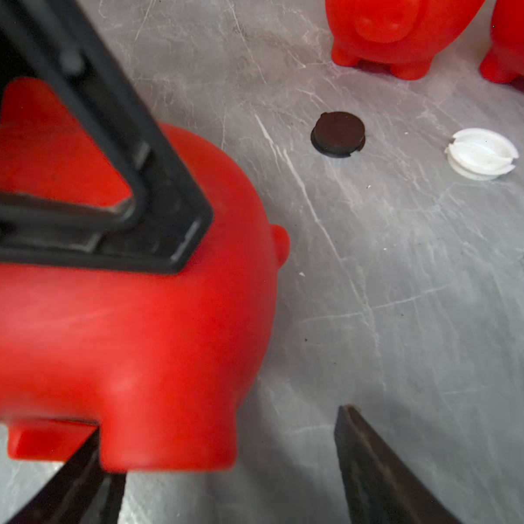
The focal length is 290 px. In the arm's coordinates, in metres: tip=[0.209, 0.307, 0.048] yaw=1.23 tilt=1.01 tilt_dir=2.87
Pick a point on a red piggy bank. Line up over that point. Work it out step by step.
Red piggy bank: at (55, 352)
Going straight down, the gripper lands at: (244, 429)
Error right in the picture ~ -0.031 m
Error up in the picture ~ 0.009 m
Picture right, in the arm's axes = (cos(yaw), sin(yaw)) = (cos(1.23), sin(1.23)) = (0.334, 0.942)
Picture up, in the arm's axes = (-sin(yaw), cos(yaw)) = (-0.942, 0.334)
Move = error right * picture right + error up * picture up = -0.031 * (0.334, 0.942) + 0.009 * (-0.942, 0.334) = (-0.019, -0.026) m
Target = tip + move = (0.209, 0.307) + (-0.019, -0.026) = (0.190, 0.281) m
Distance to move = sqrt((-0.019)**2 + (-0.026)**2) = 0.032 m
Lined up before the move (within 0.02 m)? 0.032 >= 0.02, so no
